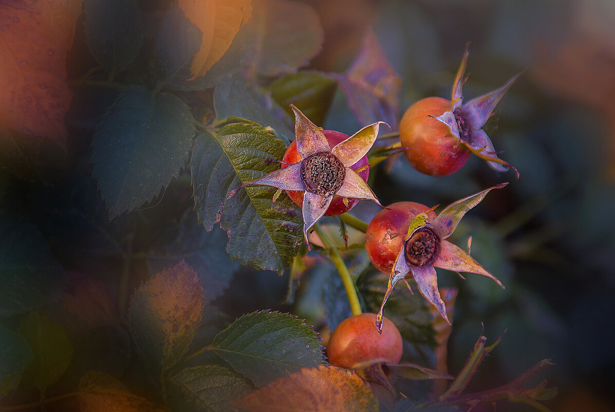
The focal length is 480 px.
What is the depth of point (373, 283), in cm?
13.3
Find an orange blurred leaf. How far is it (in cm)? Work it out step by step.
Pixel: (313, 392)
Edge pixels: (234, 403), (369, 390)
Span in pixels = √((369 - 234)² + (403 - 390)²) = 136 px
True span ≈ 3.0 cm
Distance from the camera = focal length × true span / span in pixels = 480 × 3.0 / 136 = 10.6 cm
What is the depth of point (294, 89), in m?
0.15
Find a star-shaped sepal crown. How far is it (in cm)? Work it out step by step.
Pixel: (323, 168)
Edge pixels: (242, 184), (385, 123)
Span in pixels = √((385 - 242)² + (184 - 123)²) = 155 px
True span ≈ 3.2 cm
Distance from the camera = focal length × true span / span in pixels = 480 × 3.2 / 155 = 9.9 cm
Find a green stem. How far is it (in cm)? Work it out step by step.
Pixel: (340, 270)
Edge pixels: (317, 223), (360, 314)
Span in pixels = √((360 - 317)² + (314 - 223)²) = 101 px
True span ≈ 2.5 cm
Distance from the camera = focal length × true span / span in pixels = 480 × 2.5 / 101 = 11.9 cm
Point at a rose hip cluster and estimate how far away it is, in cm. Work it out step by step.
Pixel: (398, 224)
Edge pixels: (349, 366), (467, 51)
Span in pixels = √((467 - 349)² + (366 - 51)²) = 336 px
True span ≈ 7.4 cm
Distance from the camera = focal length × true span / span in pixels = 480 × 7.4 / 336 = 10.6 cm
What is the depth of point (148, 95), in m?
0.11
